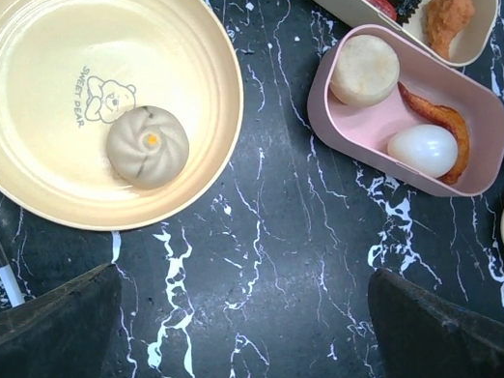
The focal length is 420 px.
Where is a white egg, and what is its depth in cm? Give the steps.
Pixel: (423, 148)
Endpoints: (398, 132), (454, 162)
Apparent size = √((454 − 398)² + (162 − 132)²) = 64 px
Real size ≈ 5.6 cm
Depth = focal length × real size / apparent size = 420 × 5.6 / 64 = 36.8 cm
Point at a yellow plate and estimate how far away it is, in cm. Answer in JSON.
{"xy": [68, 54], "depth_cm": 30.4}
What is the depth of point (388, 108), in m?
0.39
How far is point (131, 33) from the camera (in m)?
0.32
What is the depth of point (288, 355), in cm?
36.9
